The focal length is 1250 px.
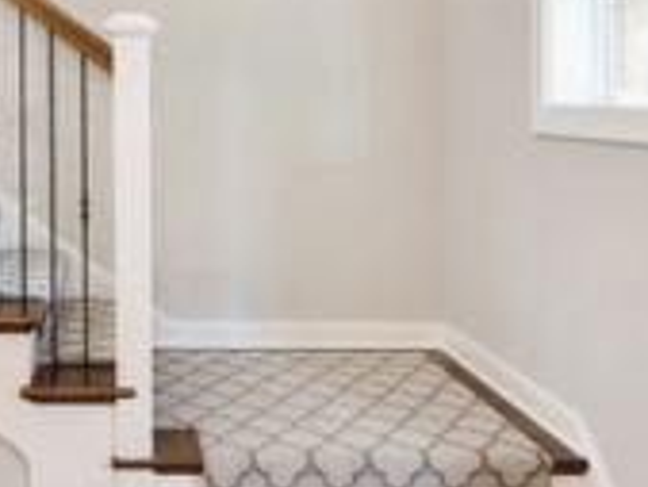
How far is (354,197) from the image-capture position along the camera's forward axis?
4.81m

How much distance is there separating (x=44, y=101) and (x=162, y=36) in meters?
0.51

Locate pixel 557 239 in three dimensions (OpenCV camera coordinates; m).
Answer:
(0.63, -0.01, 3.67)

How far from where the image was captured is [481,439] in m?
3.52

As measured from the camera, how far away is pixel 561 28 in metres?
3.78

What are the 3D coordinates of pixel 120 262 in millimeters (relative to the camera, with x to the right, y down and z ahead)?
(-518, 48, 3142)

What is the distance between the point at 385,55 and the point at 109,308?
4.58ft

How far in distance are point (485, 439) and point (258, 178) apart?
63.5 inches

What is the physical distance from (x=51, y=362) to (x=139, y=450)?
42 cm

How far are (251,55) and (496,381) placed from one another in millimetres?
1505

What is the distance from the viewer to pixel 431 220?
486 cm

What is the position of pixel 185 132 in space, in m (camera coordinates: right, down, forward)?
(-0.53, -0.42, 4.71)

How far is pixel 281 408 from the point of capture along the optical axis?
3.80 meters

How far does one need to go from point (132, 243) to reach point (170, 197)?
1567mm

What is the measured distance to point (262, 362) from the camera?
452cm

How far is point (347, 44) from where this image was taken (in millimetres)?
4759

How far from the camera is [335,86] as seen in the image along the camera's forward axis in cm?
477

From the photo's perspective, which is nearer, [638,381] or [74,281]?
[638,381]

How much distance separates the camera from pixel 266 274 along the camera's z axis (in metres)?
4.80
